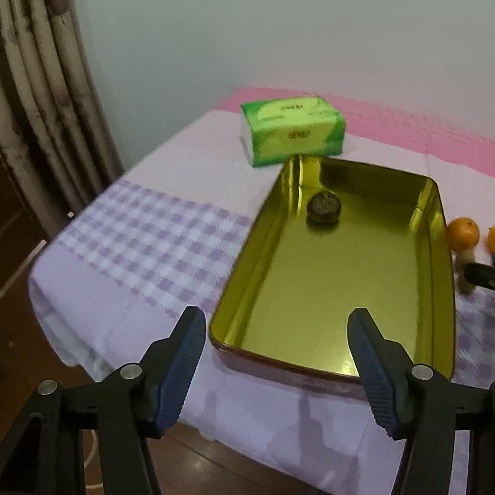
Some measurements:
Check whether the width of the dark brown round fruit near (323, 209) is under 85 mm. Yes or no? yes
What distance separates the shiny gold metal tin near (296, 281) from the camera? roughly 276 mm
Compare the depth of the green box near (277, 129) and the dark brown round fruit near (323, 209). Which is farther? the green box
